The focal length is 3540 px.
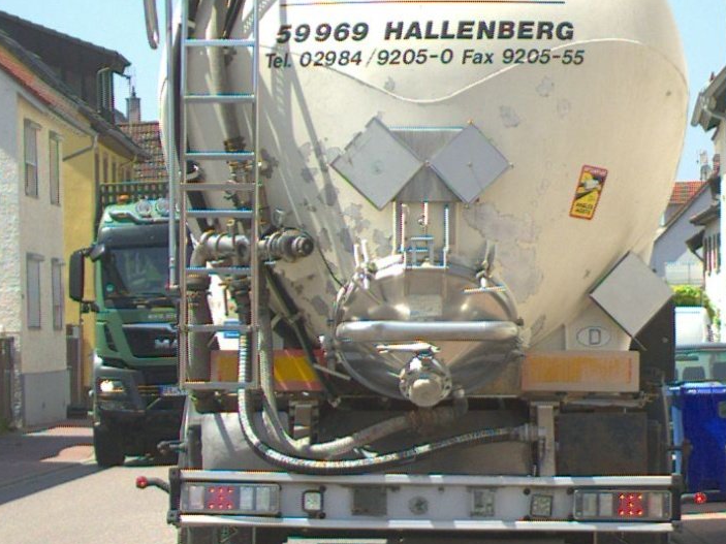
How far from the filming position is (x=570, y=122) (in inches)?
624

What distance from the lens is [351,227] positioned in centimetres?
1588

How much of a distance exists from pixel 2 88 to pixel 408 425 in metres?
55.7

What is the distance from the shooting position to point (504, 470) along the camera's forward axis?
16.2 m

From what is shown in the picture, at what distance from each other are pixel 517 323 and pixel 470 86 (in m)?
1.08

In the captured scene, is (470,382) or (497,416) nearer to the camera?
(470,382)

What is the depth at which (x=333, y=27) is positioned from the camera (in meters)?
15.8

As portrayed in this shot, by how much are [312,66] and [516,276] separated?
1.31 meters

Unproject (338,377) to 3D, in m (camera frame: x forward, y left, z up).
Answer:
(16.35, 0.12, -0.48)

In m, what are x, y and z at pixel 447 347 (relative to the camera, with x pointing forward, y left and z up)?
(15.65, -0.37, -0.33)

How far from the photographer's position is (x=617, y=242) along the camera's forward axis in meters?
16.2

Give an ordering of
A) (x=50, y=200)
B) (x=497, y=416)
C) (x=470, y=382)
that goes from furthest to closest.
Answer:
(x=50, y=200)
(x=497, y=416)
(x=470, y=382)

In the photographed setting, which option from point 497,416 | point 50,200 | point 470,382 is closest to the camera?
point 470,382

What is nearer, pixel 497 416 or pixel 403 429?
pixel 403 429

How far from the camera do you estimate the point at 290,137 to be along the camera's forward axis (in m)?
16.0

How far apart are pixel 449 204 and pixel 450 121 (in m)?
0.37

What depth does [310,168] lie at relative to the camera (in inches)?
627

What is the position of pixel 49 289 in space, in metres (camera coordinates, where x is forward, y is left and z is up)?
(71.40, 6.32, -0.35)

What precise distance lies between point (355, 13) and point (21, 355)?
5212 cm

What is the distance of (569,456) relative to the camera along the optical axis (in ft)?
53.0

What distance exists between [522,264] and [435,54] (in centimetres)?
101

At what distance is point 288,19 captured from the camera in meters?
16.0
